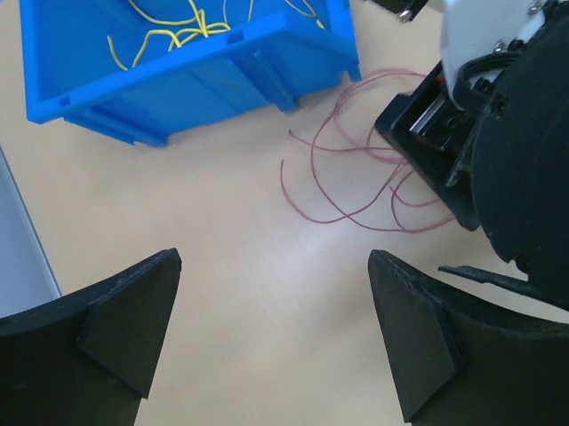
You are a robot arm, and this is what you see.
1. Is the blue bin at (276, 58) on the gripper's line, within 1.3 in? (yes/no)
yes
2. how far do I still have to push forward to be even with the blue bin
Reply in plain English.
Along the tool axis, the blue bin sits beyond the tool tip by 5.6 in.
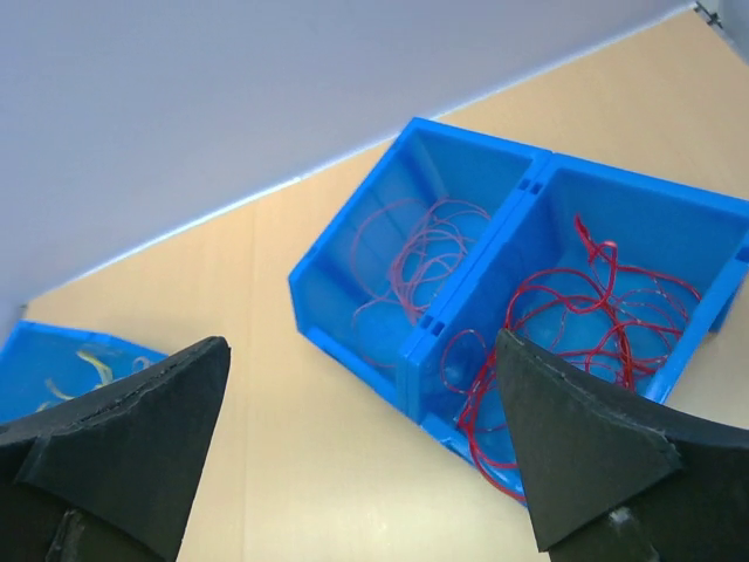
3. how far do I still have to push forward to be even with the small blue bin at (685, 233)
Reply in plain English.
Along the tool axis, the small blue bin at (685, 233) sits beyond the tool tip by 6.1 in.
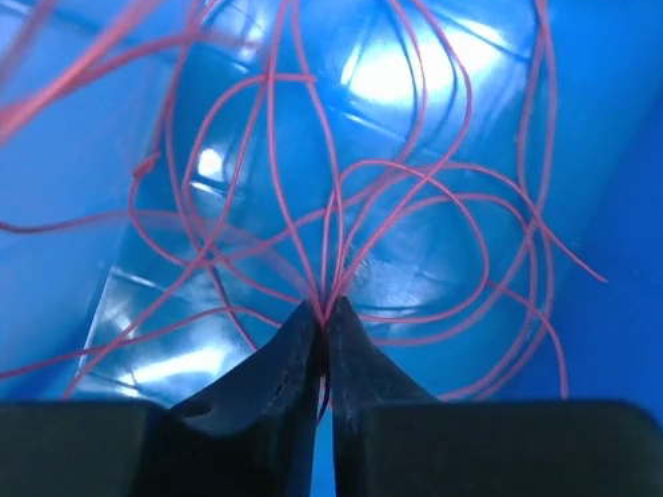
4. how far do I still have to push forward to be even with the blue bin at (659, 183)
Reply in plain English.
Along the tool axis, the blue bin sits beyond the tool tip by 0.7 in.
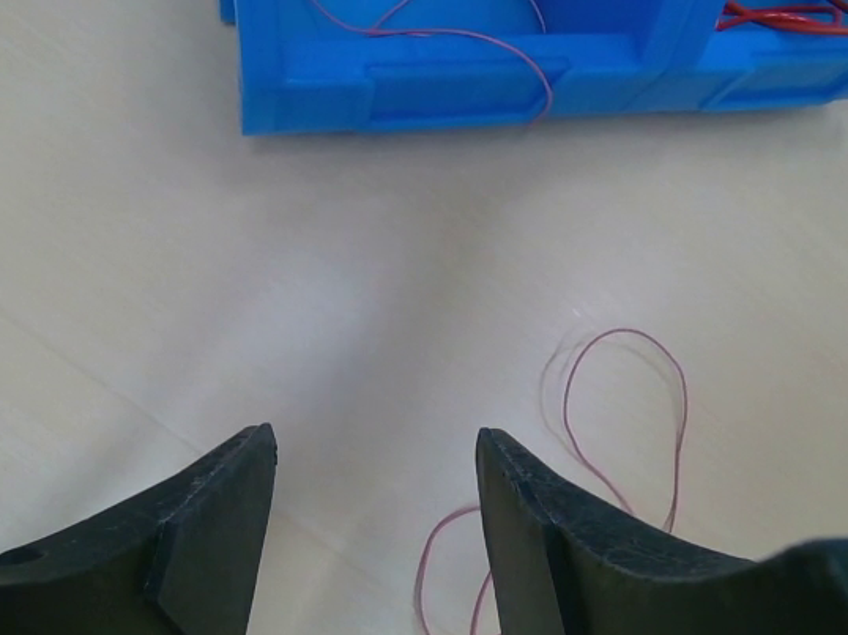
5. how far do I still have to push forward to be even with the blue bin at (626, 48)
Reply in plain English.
Along the tool axis, the blue bin sits beyond the tool tip by 5.7 in.
